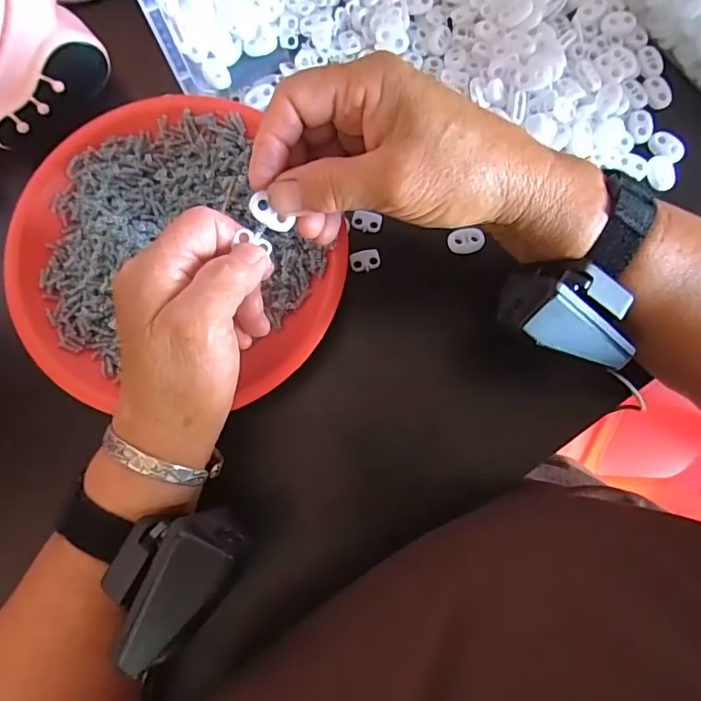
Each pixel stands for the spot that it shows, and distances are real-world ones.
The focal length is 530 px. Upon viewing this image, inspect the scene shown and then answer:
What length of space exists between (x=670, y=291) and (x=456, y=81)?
192 mm

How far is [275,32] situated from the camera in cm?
34.6

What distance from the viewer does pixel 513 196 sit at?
230mm

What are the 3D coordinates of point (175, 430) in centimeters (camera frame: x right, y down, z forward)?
(-7.4, 3.4, 22.4)

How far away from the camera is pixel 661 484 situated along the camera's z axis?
0.679 meters

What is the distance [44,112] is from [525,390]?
0.348 metres

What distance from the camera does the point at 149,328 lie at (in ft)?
0.698

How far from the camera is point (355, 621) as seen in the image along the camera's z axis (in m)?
0.227

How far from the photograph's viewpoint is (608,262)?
9.68 inches

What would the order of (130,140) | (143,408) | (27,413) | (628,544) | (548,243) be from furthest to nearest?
(27,413), (130,140), (548,243), (143,408), (628,544)

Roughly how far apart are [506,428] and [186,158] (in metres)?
0.263

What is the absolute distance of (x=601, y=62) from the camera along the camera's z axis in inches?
13.47

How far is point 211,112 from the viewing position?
0.326 m

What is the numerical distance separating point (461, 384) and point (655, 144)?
0.654ft

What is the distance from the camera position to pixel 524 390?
32.6 centimetres

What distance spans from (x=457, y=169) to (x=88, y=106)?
0.263 meters

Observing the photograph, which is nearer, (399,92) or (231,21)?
(399,92)

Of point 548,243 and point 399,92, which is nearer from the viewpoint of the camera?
point 399,92

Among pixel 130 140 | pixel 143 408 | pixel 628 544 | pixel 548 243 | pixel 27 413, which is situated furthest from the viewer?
pixel 27 413

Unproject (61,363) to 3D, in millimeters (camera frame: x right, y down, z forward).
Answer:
(-165, 7, 301)

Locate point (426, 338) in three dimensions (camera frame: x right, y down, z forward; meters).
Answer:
(0.049, -0.008, 0.341)

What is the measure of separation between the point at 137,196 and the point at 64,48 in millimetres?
98

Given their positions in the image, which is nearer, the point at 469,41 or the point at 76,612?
the point at 76,612
